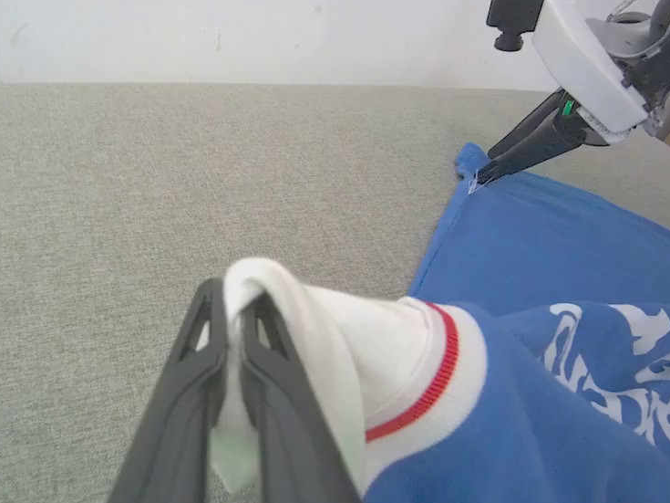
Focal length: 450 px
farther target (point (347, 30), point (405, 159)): point (347, 30)
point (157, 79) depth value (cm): 56.4
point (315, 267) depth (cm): 25.7
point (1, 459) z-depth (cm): 14.2
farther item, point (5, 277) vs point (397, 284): point (397, 284)
